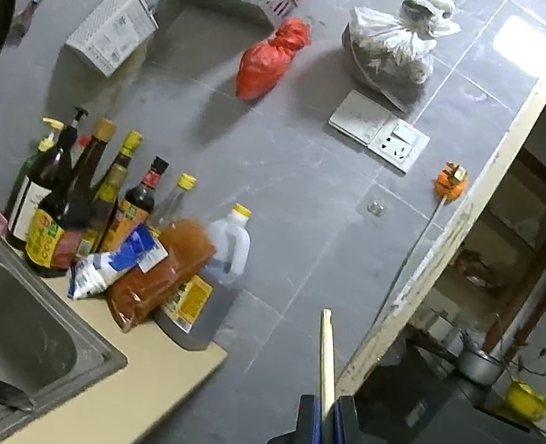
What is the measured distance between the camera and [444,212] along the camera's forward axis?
1.998 ft

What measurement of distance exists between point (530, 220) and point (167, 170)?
1.920 metres

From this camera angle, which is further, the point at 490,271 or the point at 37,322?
the point at 490,271

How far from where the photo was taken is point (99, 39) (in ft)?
1.751

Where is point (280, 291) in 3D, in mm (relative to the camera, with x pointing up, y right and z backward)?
(-125, 13, -651)

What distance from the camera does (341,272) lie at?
0.634 m

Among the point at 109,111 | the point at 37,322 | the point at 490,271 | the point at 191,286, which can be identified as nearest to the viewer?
the point at 37,322

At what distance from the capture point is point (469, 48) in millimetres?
614

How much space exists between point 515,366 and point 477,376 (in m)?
0.457

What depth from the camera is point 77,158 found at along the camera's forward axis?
560 millimetres

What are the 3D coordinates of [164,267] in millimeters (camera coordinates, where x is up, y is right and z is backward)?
(-65, -172, -559)

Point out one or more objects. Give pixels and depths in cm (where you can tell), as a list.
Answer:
- pale wooden chopstick (327,373)
- grey tiled wall (272,136): 67.4 cm

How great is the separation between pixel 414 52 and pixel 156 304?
59.8cm

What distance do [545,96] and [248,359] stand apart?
0.824m

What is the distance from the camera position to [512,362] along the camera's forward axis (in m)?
1.417

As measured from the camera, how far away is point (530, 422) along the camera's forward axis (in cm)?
93.6

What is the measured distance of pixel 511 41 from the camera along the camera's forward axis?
59.8 cm

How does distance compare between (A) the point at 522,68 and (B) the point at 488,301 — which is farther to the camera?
(B) the point at 488,301
